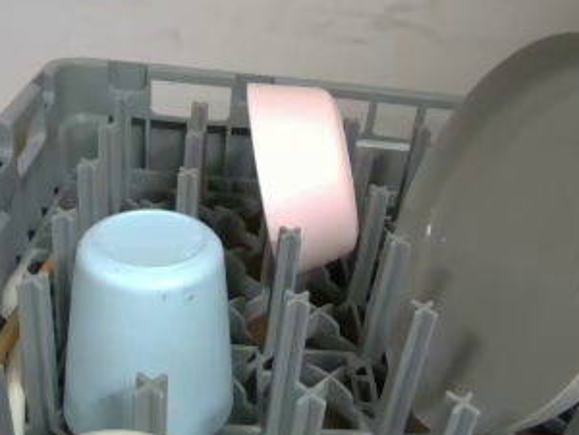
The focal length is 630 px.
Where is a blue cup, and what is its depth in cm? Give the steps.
Location: (147, 316)
Endpoints: (69, 325), (227, 332)
Size in the image = sqrt((227 - 69)**2 + (332 - 325)**2) = 158 px
Real size ~ 6.2 cm
Distance from the camera = focal length * real size / size in the image = 630 * 6.2 / 158 = 24.7 cm
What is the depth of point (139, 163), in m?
0.486
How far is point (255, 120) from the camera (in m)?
0.335
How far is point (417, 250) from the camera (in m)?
0.360
